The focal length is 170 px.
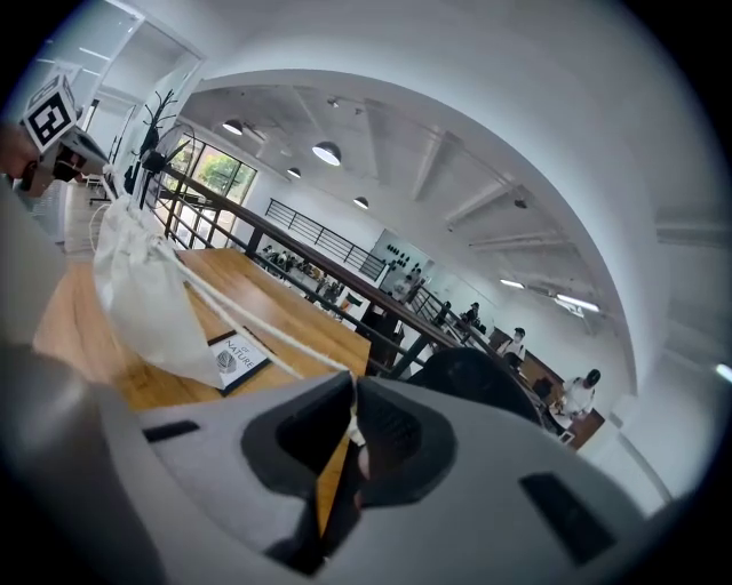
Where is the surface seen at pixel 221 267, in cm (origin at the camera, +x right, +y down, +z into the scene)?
(-64.1, -11.0, 68.6)

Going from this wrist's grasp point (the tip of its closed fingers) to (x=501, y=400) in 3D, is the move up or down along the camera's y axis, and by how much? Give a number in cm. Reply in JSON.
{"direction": "down", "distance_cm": 11.9}

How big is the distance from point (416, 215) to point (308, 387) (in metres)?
6.438

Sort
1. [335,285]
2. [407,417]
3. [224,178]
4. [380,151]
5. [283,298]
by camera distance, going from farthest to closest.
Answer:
1. [335,285]
2. [224,178]
3. [380,151]
4. [283,298]
5. [407,417]

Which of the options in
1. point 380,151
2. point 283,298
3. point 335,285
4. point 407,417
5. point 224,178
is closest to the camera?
point 407,417

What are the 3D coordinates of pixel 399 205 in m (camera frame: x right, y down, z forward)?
(1.466, -2.998, 5.536)

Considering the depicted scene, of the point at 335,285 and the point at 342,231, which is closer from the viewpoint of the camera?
the point at 342,231

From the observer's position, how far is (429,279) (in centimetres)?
616.6

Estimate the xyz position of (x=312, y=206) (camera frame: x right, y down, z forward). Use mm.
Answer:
(-1735, -3310, 6200)

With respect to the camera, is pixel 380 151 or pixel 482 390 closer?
pixel 482 390

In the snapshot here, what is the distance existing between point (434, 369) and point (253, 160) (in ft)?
22.463

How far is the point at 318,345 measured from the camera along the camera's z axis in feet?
2.142

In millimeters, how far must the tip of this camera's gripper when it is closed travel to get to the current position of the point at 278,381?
428

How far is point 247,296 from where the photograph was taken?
64.9 centimetres

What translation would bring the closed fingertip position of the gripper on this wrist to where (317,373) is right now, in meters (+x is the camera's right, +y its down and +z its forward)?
(-0.125, 0.217, 0.422)

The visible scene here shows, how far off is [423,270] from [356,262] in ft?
8.455

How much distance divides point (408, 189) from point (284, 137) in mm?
4157

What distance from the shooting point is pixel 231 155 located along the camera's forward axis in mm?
4064

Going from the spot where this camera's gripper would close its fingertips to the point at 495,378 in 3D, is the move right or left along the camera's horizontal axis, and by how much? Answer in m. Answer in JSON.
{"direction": "right", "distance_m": 0.256}

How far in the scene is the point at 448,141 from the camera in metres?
2.323

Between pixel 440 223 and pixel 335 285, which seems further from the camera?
pixel 335 285

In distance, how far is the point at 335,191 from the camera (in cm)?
570.0

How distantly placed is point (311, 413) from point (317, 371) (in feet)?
1.722

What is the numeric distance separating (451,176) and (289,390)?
4.839 meters

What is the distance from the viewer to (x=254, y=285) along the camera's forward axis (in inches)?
29.38

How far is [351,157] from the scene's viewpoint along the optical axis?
4577mm

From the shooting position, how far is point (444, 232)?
5.539 m
